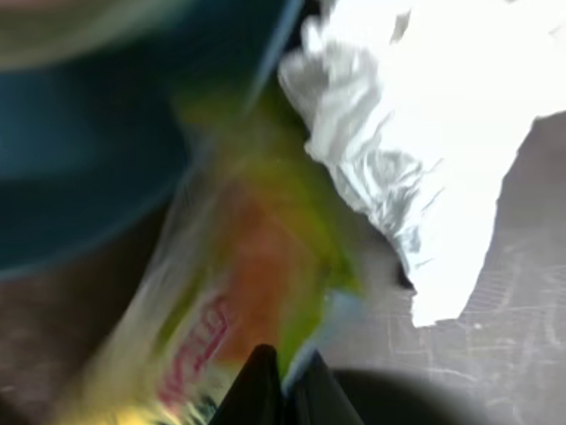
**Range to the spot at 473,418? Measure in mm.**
Around 159 mm.

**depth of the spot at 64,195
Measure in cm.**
Estimated at 14.6 cm.

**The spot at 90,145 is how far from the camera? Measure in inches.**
Maybe 6.0 in.

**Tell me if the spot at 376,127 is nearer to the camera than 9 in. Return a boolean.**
True

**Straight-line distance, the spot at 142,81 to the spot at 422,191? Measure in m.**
About 0.089 m, straight-line.

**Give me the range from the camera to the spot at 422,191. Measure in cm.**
Somewhere near 12.8 cm.

